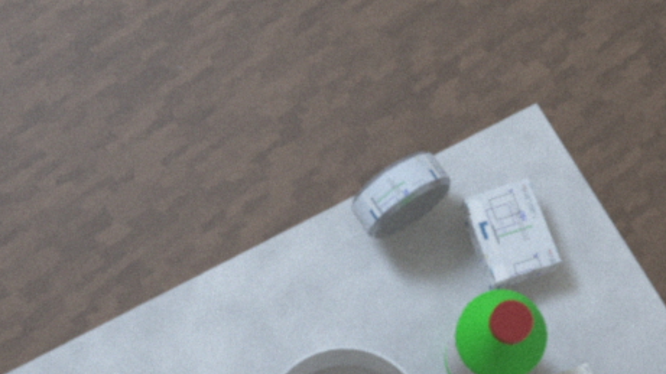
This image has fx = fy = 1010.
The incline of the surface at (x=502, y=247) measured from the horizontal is 0 deg.
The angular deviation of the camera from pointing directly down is 19 deg.
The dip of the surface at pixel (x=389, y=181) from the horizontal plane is 14 deg.
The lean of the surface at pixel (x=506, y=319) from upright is 90 deg.
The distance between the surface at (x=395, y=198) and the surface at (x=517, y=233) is 12 centimetres.
